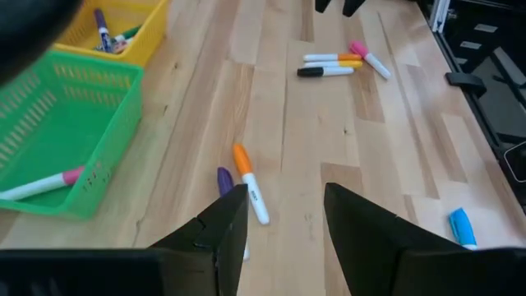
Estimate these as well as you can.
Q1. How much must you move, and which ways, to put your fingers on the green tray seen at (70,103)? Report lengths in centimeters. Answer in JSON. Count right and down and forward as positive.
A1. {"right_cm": -22.3, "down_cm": -0.6, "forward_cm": 19.1}

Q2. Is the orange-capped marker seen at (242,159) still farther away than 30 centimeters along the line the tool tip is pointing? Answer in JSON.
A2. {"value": false}

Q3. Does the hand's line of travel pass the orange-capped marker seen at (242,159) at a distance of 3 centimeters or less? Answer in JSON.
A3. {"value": false}

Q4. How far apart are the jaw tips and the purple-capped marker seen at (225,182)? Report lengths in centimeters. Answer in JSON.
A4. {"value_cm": 15.1}

